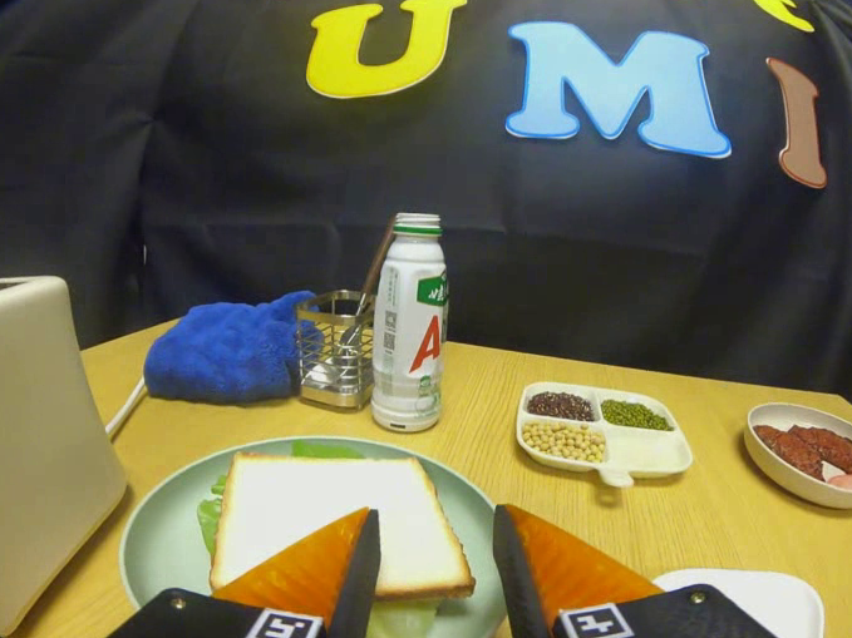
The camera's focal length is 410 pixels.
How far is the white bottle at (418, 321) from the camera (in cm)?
33.4
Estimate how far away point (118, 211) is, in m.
0.72
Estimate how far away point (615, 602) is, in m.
0.07
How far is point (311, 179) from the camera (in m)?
0.65
